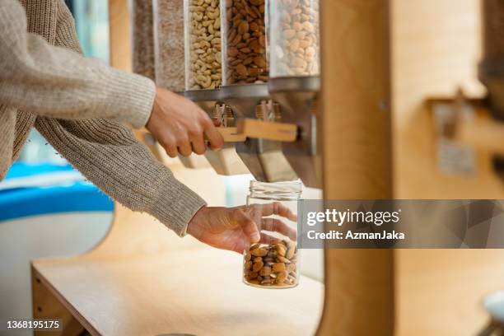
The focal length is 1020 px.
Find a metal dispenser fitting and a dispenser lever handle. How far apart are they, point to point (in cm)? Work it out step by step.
Metal dispenser fitting: at (305, 121), depth: about 166.4 cm
Dispenser lever handle: at (268, 130), depth: about 166.9 cm
Offset across the image: about 6.3 cm
Depth offset = 166.9 - 166.4 = 0.5 cm
Distance = sqrt(offset across the image^2 + depth offset^2) = sqrt(6.3^2 + 0.5^2) = 6.3 cm
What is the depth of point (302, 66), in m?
1.663
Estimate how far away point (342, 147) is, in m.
1.556
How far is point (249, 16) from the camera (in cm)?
183.4
